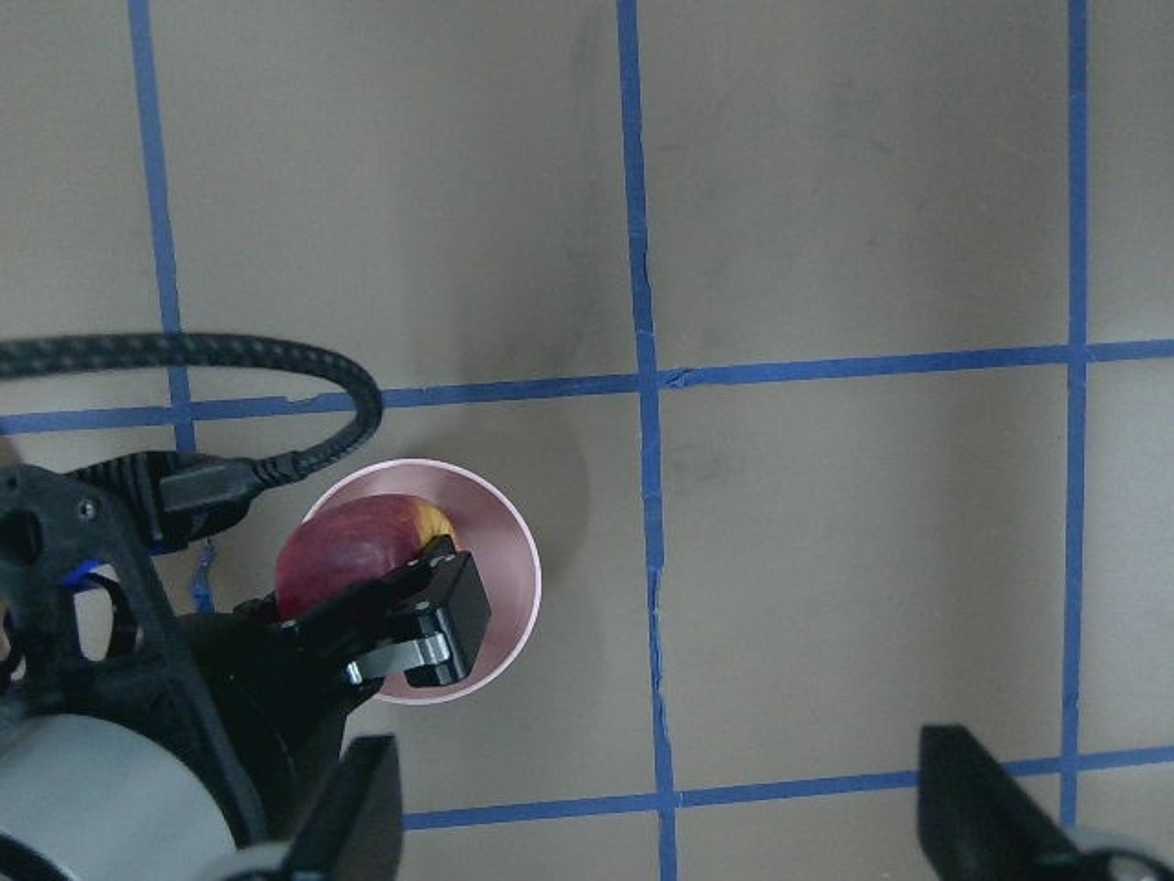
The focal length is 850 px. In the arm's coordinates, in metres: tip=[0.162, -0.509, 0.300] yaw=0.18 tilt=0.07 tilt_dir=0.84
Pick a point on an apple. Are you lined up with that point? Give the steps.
Apple: pixel (360, 540)
Where the gripper would land: (586, 518)
Offset right in the image ≈ -0.090 m
Offset up in the image ≈ 0.013 m (measured parallel to the ground, though from here the point appears below the landing spot)
Image right, in the arm's axes = (cos(yaw), sin(yaw)) = (cos(0.18), sin(0.18)) = (0.984, 0.179)
Image up, in the arm's axes = (-sin(yaw), cos(yaw)) = (-0.179, 0.984)
Move = offset right · image right + offset up · image up = -0.090 · (0.984, 0.179) + 0.013 · (-0.179, 0.984) = (-0.091, -0.003) m
Goal = tip + move = (0.162, -0.509) + (-0.091, -0.003) = (0.071, -0.512) m
Length of the move = √((-0.091)² + (-0.003)²) = 0.091 m
Lined up (within 0.02 m)? 0.091 ≥ 0.02, so no
